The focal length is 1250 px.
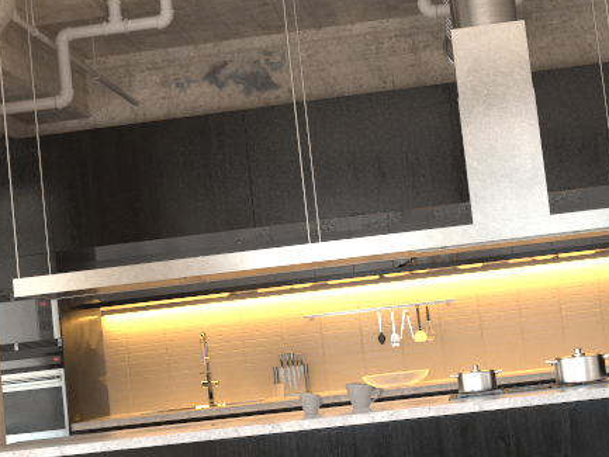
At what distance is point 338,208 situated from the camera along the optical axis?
8699 millimetres

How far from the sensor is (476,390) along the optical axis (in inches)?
248

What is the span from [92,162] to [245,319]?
5.80 ft

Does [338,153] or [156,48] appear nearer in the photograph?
[338,153]

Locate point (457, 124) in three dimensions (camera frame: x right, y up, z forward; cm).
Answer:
(107, 72, 864)

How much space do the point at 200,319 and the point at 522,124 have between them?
4.30m

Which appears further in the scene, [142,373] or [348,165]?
[142,373]

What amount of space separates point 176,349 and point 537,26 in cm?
378

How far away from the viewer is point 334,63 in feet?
32.3

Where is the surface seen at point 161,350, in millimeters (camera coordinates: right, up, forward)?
(-1120, -958, 9804)

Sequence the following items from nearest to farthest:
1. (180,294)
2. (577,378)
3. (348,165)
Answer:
(577,378)
(348,165)
(180,294)

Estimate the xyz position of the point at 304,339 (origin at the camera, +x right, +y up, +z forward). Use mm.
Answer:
(2, -861, 9665)

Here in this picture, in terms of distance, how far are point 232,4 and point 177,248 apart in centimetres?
193

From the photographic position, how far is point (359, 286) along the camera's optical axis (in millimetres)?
9644

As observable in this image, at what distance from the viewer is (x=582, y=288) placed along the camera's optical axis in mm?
9426

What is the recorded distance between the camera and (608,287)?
9.41 meters

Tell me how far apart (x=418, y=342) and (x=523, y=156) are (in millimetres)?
3658

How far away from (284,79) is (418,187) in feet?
5.89

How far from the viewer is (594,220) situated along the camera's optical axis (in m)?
5.98

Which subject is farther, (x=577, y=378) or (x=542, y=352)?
(x=542, y=352)

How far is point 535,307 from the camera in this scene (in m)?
9.46

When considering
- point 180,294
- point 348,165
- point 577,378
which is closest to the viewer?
point 577,378

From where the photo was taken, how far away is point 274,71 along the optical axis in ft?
32.4
